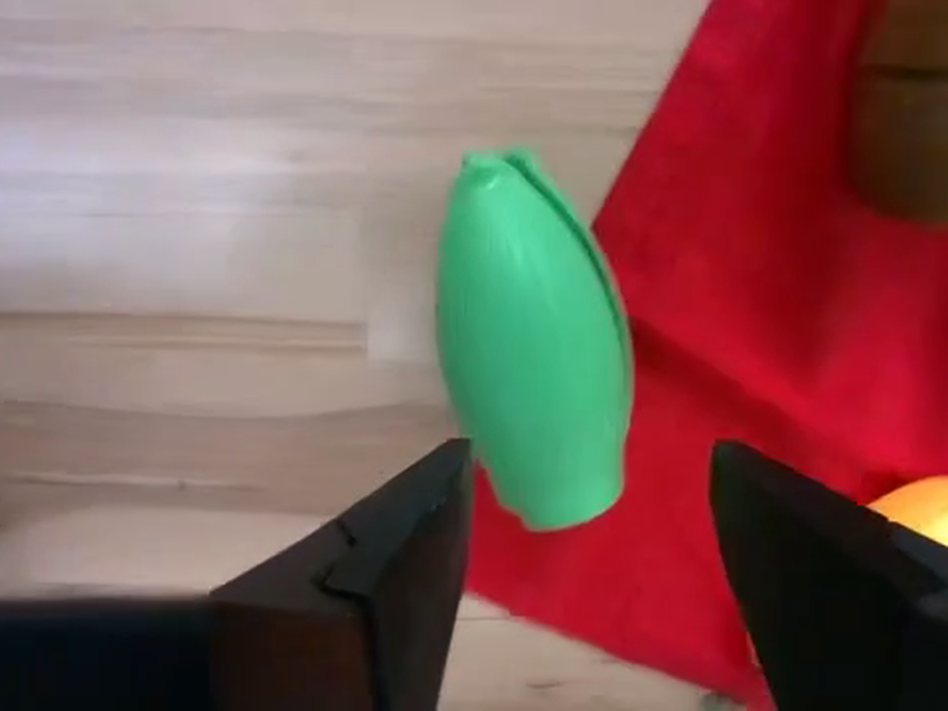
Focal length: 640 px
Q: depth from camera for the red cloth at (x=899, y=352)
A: Roughly 18.5 cm
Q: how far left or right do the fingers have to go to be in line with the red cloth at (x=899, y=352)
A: Right 9.2 cm
